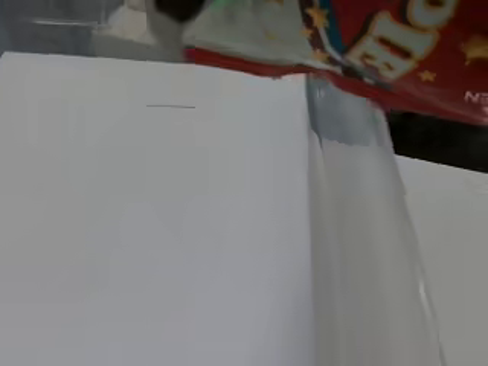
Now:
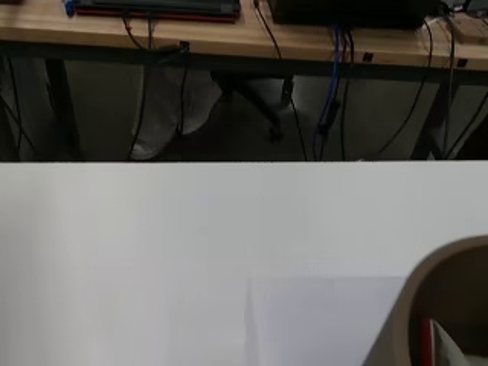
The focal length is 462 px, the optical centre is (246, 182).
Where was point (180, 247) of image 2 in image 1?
out of view
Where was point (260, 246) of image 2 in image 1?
out of view
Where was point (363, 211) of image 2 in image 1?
out of view
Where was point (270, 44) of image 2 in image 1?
out of view
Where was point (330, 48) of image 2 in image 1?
out of view
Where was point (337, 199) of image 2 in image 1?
out of view
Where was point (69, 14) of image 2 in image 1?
out of view
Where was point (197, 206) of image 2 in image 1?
out of view
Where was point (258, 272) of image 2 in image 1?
out of view
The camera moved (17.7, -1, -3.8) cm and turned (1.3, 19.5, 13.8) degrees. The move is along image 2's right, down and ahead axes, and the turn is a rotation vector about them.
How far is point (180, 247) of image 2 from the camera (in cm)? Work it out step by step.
In image 1: out of view, so can't triangulate
Estimated depth ≈ 47.9 cm
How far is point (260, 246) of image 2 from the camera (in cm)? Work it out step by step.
In image 1: out of view, so can't triangulate
Estimated depth ≈ 48.9 cm
